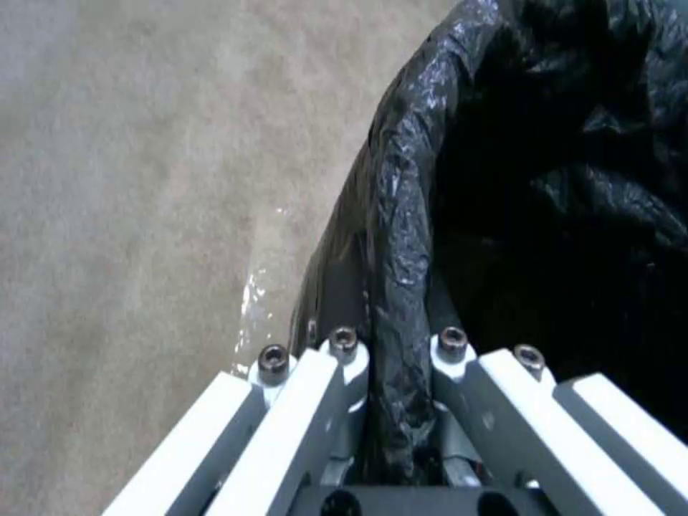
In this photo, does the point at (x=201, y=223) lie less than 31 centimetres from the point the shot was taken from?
no
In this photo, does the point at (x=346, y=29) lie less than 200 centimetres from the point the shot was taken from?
yes
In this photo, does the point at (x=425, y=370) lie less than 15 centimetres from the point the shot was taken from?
yes
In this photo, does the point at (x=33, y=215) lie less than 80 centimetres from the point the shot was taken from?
yes
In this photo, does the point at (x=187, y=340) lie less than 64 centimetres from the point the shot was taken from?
yes
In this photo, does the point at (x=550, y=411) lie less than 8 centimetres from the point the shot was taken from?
yes
